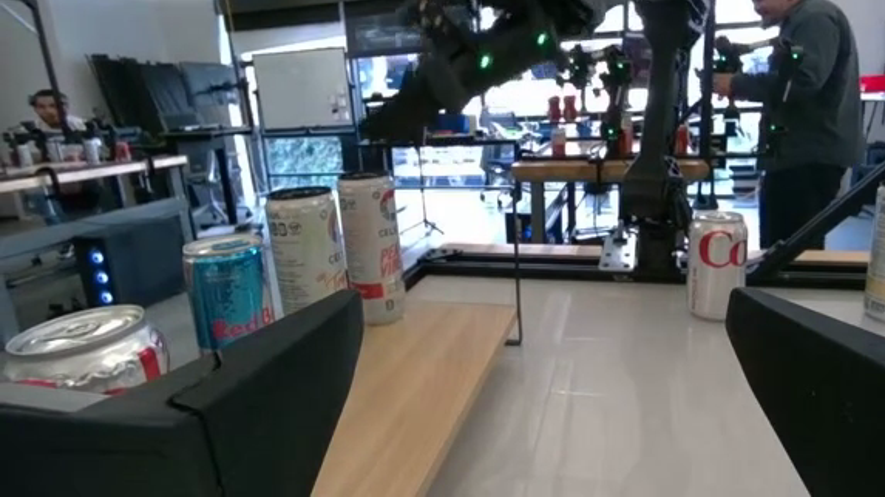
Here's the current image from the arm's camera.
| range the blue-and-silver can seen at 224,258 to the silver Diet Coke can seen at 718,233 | 49.0 cm |
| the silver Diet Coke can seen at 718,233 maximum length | 12.9 cm |
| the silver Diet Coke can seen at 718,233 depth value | 56.2 cm |
